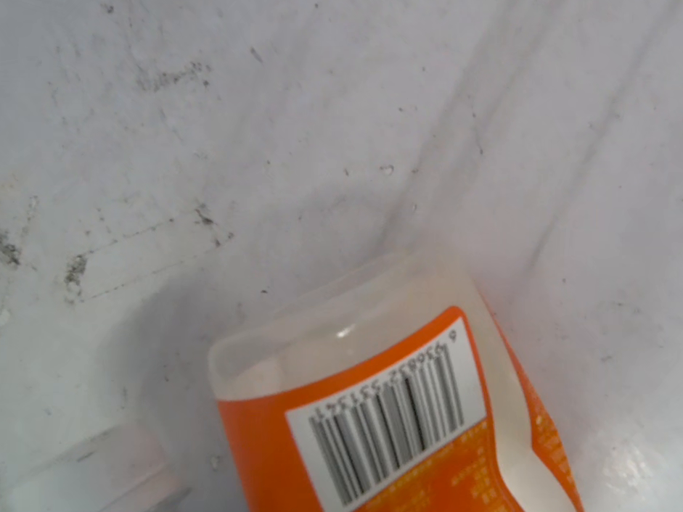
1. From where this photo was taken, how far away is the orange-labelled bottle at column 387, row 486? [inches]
4 inches
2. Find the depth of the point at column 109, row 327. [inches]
6 inches
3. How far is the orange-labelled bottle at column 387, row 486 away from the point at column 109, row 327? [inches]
4 inches
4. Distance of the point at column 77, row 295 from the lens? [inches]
6 inches
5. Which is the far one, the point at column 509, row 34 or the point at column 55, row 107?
the point at column 55, row 107
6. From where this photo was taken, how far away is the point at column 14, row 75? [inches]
7 inches
